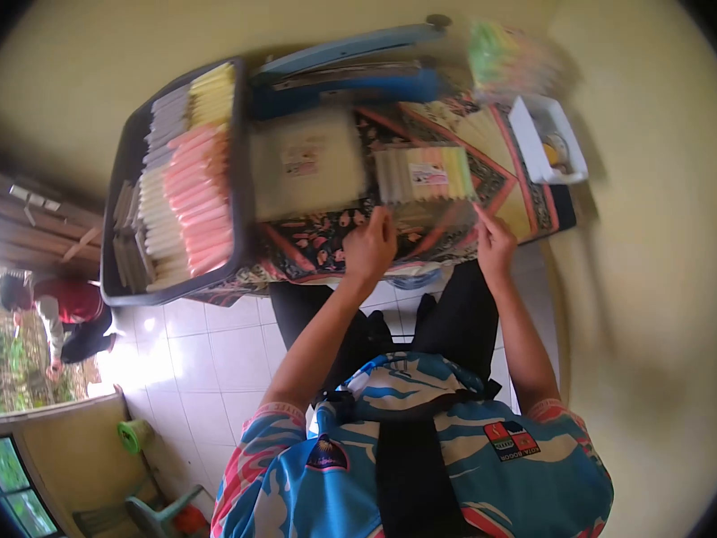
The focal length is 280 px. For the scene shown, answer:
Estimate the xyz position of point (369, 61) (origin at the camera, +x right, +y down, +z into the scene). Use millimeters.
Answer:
(22, -412, 434)

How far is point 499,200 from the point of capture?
1.591 feet

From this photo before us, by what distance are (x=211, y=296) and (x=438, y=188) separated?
1.932 feet

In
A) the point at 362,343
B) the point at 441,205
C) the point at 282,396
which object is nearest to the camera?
the point at 282,396

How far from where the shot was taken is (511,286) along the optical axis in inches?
16.56

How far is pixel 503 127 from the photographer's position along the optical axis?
50.7 cm

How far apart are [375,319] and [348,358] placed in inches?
12.09

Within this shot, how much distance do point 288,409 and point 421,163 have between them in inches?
18.46

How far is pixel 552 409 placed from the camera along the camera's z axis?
0.301m

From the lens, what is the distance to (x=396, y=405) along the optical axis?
341 mm

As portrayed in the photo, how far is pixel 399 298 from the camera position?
3.829ft

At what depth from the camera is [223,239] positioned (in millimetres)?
386

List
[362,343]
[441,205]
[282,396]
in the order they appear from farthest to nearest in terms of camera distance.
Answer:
[362,343], [441,205], [282,396]

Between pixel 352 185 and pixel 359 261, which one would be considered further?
pixel 352 185

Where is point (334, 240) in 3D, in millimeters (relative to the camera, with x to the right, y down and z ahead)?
(-43, -51, 493)

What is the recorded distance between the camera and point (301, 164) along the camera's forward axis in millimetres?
512

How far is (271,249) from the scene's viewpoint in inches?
19.45

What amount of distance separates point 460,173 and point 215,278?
45.3cm

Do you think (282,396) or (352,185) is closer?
(282,396)

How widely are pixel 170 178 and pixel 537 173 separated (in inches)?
26.88

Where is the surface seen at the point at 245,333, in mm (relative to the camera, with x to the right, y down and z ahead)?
(-528, 300, 1194)

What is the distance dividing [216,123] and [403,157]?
0.345 metres
